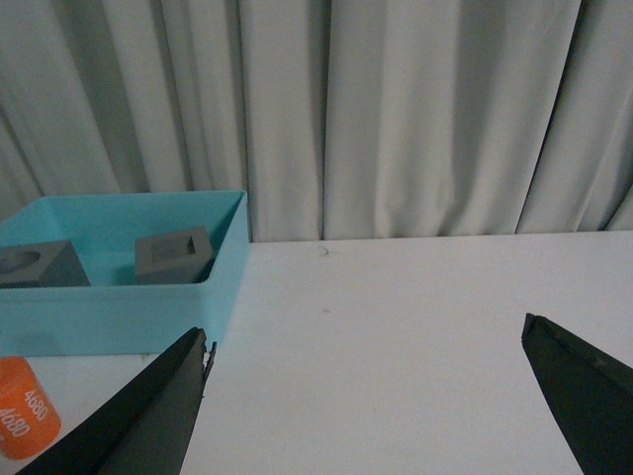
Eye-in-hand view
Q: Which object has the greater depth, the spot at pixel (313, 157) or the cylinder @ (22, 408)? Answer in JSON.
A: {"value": "spot at pixel (313, 157)"}
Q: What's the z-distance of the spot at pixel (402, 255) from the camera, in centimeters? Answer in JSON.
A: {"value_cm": 61.3}
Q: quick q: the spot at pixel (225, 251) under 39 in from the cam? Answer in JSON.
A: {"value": true}
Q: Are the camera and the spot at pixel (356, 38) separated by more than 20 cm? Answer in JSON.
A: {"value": true}
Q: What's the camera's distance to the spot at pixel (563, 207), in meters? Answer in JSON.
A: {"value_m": 0.623}
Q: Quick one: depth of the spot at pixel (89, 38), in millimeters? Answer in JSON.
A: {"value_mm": 497}
